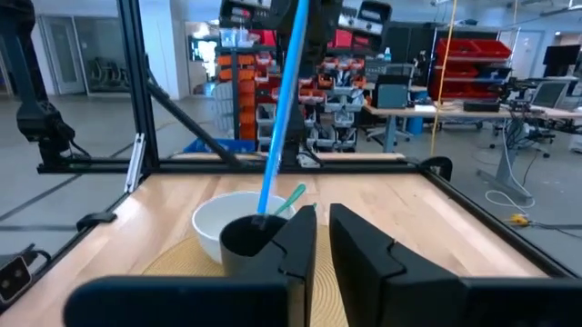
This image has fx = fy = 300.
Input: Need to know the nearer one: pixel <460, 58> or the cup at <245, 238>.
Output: The cup at <245, 238>.
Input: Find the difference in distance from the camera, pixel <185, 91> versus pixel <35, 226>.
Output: Approx. 3.24 meters.
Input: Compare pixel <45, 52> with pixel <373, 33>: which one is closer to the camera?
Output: Pixel <373, 33>.
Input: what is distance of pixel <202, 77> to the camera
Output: Approx. 5.23 meters.
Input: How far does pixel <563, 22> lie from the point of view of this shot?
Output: Approx. 4.59 meters.
